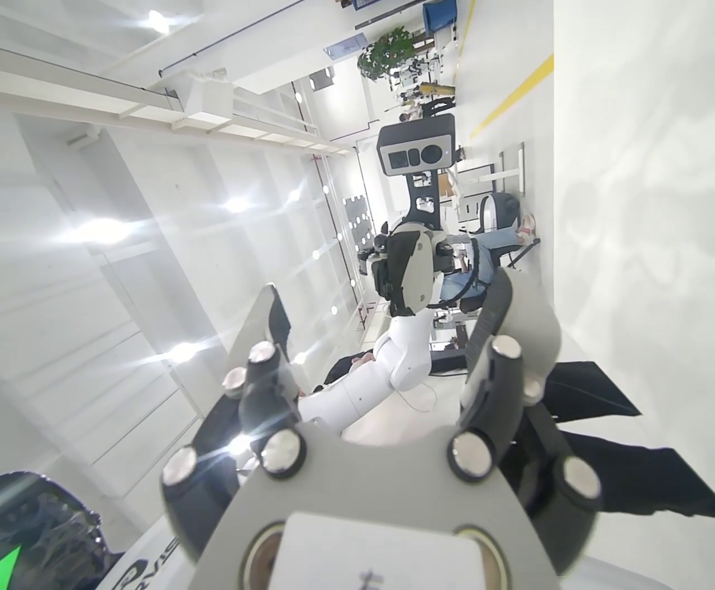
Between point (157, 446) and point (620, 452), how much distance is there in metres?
5.53

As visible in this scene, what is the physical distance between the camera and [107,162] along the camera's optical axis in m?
3.71

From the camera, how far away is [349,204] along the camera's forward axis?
792.3 cm

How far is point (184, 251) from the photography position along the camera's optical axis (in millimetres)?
4321

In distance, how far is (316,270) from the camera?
6921mm

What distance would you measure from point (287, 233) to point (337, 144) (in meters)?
3.09

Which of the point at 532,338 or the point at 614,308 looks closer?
the point at 532,338

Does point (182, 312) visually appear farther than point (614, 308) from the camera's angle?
Yes

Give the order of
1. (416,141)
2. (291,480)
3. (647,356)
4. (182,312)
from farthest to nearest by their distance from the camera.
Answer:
1. (182,312)
2. (647,356)
3. (416,141)
4. (291,480)

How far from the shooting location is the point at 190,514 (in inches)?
2.23

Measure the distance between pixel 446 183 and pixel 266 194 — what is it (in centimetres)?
466.9

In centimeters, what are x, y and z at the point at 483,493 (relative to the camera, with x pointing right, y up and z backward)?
(2.2, -4.7, -5.3)

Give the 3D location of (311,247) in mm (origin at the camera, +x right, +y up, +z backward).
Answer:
(-1857, 777, -6855)

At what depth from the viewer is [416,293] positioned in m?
0.18

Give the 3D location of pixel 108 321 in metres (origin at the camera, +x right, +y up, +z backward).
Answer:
(-3.896, -0.654, -3.577)

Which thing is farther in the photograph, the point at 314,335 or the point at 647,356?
the point at 314,335

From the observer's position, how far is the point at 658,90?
219mm

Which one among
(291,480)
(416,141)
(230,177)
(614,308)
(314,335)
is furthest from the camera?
(314,335)

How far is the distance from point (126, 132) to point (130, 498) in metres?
5.42

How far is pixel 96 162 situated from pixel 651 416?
5.86m

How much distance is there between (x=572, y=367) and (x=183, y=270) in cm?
529.9

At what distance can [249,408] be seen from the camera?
69 millimetres

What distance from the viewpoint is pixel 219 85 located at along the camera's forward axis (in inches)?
171.99
